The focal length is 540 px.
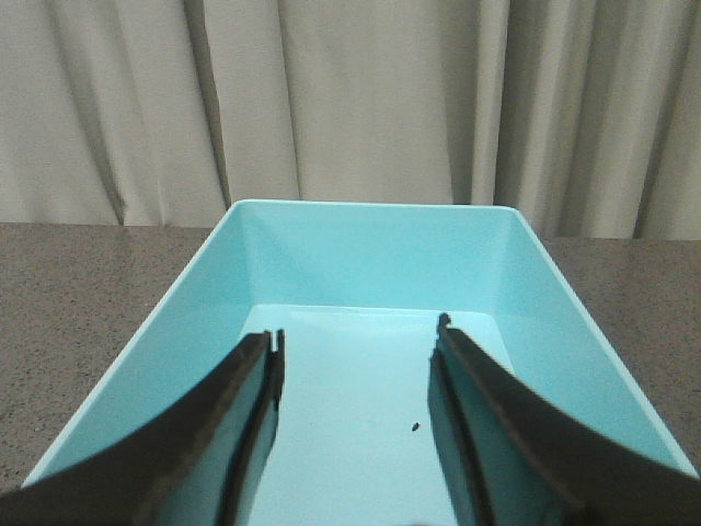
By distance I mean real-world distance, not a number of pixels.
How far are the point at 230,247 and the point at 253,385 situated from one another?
0.331 meters

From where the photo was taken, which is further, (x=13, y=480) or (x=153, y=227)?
(x=153, y=227)

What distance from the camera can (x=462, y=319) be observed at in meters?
0.471

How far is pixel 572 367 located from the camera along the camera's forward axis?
0.985 ft

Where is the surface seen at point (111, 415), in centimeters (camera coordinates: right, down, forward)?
(-10.7, 7.9, 24.1)

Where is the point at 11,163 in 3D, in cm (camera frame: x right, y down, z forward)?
(-39.8, -8.8, 63.5)

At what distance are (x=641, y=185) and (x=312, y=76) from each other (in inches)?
15.84

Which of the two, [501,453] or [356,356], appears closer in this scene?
[501,453]

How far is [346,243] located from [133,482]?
398 mm

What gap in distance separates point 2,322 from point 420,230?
36.6cm

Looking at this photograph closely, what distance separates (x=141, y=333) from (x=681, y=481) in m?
0.257

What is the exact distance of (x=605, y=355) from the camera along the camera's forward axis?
0.866 feet

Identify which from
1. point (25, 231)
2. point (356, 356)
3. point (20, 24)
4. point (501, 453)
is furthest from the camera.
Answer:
point (25, 231)

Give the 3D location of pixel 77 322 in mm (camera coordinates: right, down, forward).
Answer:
(-235, 72, 464)

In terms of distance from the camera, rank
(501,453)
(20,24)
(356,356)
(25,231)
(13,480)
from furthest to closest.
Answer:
(25,231) > (20,24) > (356,356) > (13,480) > (501,453)

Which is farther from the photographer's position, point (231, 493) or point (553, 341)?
point (553, 341)

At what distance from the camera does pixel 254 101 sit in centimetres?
58.0

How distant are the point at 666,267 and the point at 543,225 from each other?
14.9 cm

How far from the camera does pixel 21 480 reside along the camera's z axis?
31.3cm

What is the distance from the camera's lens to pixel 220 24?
1.806 ft

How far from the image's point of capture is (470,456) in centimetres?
9.1

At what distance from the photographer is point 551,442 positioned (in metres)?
0.072

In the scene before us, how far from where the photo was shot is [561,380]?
0.315m
